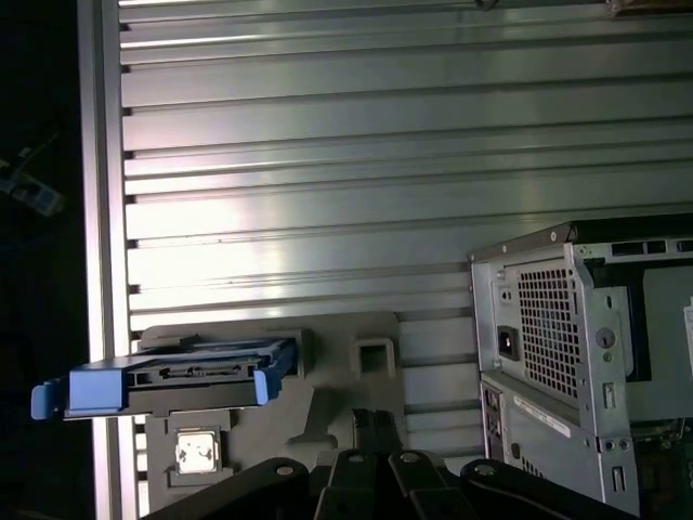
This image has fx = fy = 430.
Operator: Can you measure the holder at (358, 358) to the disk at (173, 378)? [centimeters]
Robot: 14.8 cm
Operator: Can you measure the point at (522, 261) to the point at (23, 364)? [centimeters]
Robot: 136.3 cm
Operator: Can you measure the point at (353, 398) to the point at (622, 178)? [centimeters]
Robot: 31.0 cm
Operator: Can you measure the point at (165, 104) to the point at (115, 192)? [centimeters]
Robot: 9.0 cm
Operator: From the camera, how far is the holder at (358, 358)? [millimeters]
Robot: 326 mm
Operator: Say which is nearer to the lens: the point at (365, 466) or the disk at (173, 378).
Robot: the point at (365, 466)
